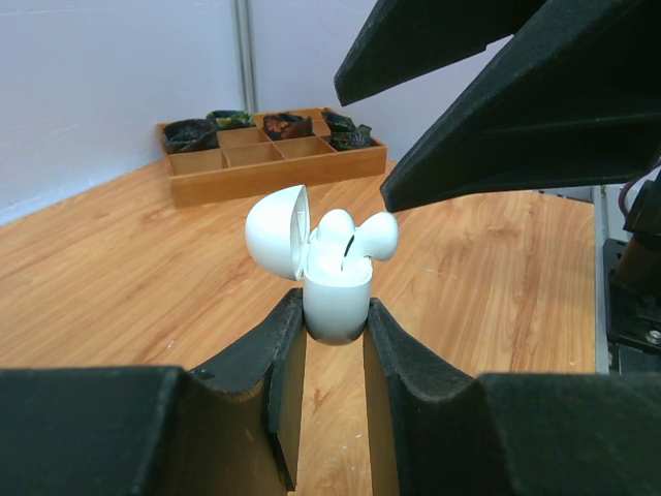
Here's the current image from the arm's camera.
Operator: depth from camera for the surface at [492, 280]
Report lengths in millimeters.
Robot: 462 mm.
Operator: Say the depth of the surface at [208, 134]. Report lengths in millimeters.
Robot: 637 mm.
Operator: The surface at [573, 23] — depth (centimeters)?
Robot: 8.7 cm.
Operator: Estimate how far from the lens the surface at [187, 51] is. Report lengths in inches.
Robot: 29.6 in.
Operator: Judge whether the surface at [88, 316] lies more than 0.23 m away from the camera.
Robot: Yes.
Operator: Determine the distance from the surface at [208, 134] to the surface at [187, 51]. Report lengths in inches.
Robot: 9.3 in.
